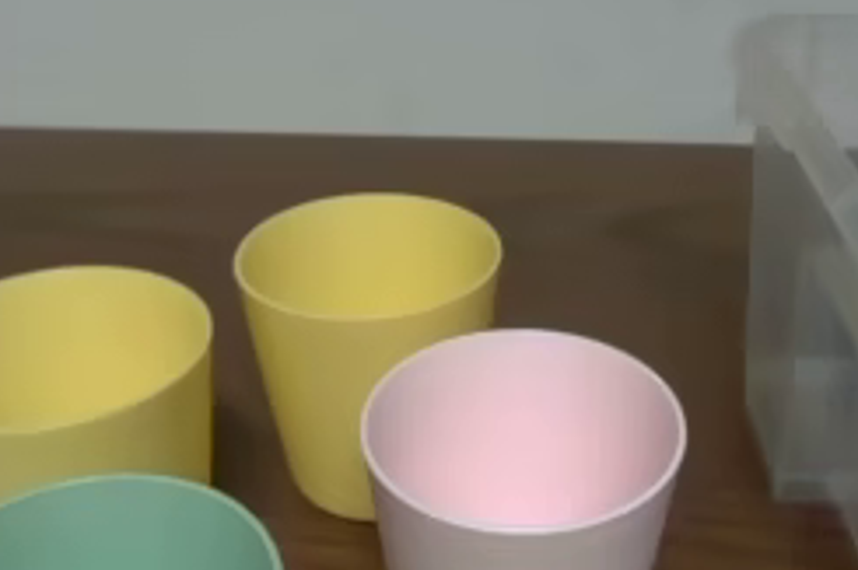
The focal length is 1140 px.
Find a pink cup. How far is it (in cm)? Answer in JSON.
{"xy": [523, 417], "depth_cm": 30.4}
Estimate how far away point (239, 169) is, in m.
0.562
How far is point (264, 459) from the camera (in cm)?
37.7
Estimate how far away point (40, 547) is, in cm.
24.2
